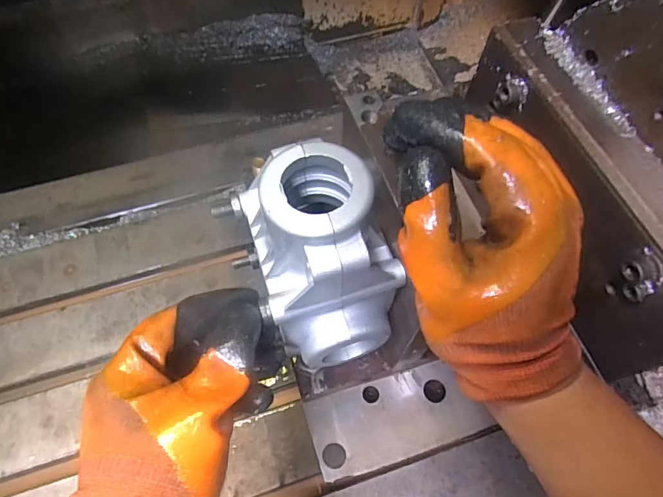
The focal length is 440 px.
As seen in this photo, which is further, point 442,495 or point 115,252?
point 115,252

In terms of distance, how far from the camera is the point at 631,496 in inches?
7.73

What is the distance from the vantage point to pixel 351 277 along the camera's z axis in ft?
0.797

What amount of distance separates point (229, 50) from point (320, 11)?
0.350 m

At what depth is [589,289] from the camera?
36.8 cm

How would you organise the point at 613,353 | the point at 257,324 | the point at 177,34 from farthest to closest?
1. the point at 177,34
2. the point at 613,353
3. the point at 257,324

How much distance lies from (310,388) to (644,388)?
1.161 ft

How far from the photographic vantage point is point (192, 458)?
19.5 cm

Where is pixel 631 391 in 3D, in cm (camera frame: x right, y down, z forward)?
(32.2, 15.4, 47.3)

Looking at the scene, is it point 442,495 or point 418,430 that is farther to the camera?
point 442,495

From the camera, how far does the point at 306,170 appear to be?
265 mm

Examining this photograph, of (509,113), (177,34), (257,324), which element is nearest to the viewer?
(257,324)

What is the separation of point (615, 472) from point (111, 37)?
1510 millimetres

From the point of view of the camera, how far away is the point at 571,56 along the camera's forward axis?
37.3 cm

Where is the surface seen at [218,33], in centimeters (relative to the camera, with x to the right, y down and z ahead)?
(-34.9, -66.5, 135.4)

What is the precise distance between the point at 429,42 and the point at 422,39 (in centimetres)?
2.9

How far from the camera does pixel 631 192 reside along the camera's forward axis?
1.034 feet

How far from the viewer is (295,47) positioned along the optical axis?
1.391 m

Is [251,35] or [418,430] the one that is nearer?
[418,430]

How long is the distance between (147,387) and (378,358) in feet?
0.692

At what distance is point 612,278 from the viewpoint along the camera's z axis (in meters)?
0.345

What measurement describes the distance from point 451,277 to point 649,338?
0.755 feet

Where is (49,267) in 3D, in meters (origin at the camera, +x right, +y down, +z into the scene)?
(-0.376, 0.025, 0.576)
